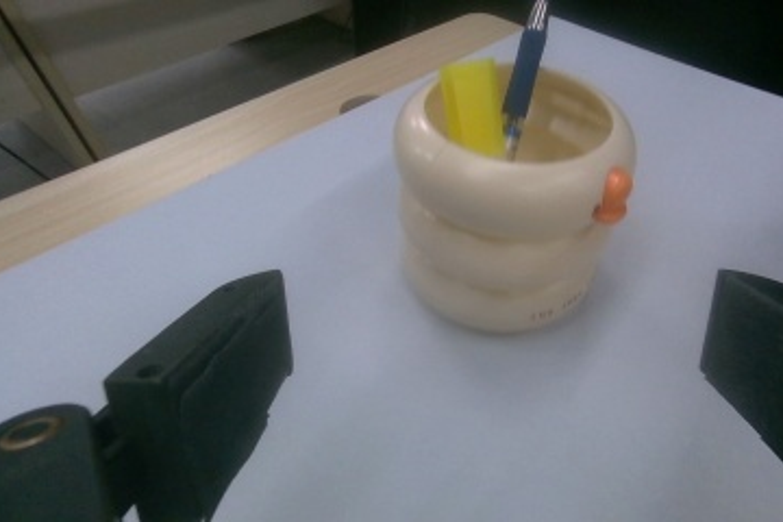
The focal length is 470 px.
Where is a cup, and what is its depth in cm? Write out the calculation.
Location: (507, 222)
Opposite edges: (401, 210), (627, 192)
Apparent size = √((627 − 401)² + (210 − 192)²) = 227 px
Actual size ≈ 9.3 cm
Depth = focal length × actual size ÷ apparent size = 470 × 9.3 ÷ 227 = 19.3 cm
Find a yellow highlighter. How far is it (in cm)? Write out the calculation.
Location: (468, 79)
Opposite edges: (447, 114), (498, 106)
Apparent size = √((498 − 447)² + (114 − 106)²) = 52 px
Actual size ≈ 2.4 cm
Depth = focal length × actual size ÷ apparent size = 470 × 2.4 ÷ 52 = 21.7 cm
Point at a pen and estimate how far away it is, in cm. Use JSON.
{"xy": [533, 40], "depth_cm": 19.5}
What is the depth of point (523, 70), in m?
0.200
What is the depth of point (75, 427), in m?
0.056
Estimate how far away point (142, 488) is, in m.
0.062
